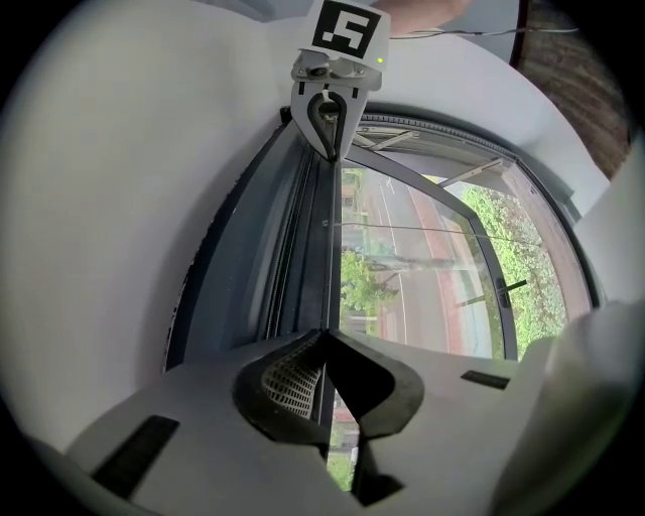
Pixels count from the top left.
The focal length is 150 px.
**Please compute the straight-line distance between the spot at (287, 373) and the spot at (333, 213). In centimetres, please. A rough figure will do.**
Roughly 13 centimetres.

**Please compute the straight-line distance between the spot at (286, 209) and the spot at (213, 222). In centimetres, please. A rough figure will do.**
Roughly 9 centimetres.

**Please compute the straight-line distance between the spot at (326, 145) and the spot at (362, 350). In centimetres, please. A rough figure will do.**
Roughly 22 centimetres.

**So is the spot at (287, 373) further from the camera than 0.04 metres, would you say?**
Yes.

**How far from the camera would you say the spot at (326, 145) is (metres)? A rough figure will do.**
Roughly 0.17 metres.

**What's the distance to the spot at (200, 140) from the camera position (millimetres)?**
Roughly 111 millimetres.

